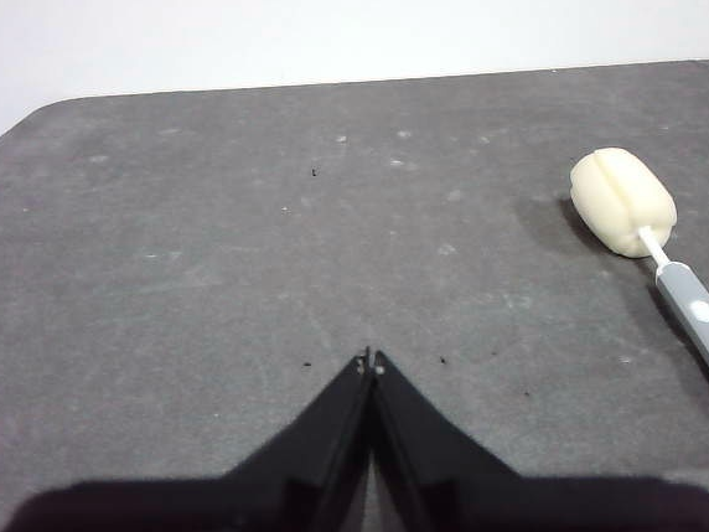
point (397, 443) camera depth (cm)	8.9
viewer distance to point (441, 504) (cm)	6.3
range point (289, 397) to point (441, 504) (cm)	22.6
point (371, 418)/point (554, 40) closer to camera	point (371, 418)
point (289, 397) distance from lens (cm)	28.2
